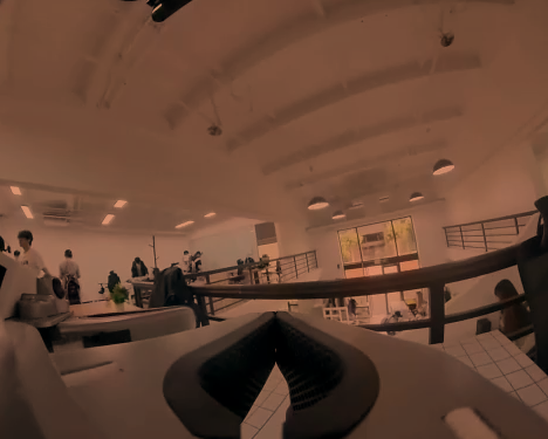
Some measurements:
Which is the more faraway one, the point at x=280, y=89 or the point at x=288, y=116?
the point at x=288, y=116

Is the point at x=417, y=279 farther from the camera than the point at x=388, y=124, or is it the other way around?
the point at x=388, y=124

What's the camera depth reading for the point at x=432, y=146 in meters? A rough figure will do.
3.4m

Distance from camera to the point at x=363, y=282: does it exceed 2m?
no

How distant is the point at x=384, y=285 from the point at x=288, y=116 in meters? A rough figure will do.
3.2m

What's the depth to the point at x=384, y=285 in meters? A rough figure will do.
0.6m

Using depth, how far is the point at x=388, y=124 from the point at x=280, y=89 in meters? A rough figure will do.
2.5m

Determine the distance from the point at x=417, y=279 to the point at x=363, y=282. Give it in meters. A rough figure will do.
0.2m

